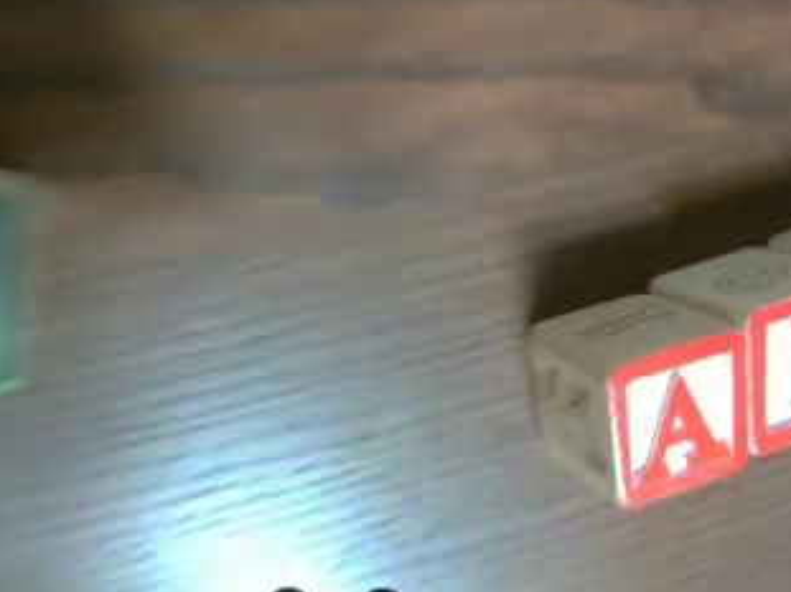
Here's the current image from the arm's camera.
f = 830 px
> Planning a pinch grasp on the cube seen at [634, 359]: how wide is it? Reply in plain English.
The cube seen at [634, 359] has a width of 3.9 cm.
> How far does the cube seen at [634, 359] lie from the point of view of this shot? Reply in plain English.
The z-distance from the camera to the cube seen at [634, 359] is 14.8 cm.
